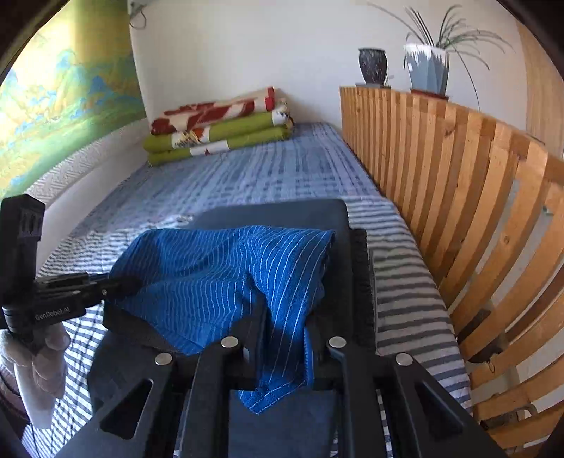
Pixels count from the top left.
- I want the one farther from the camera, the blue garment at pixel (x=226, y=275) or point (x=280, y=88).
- Point (x=280, y=88).
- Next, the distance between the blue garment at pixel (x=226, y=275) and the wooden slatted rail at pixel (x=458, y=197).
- 32 centimeters.
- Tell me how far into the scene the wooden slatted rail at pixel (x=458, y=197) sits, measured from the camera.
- 24 centimeters.
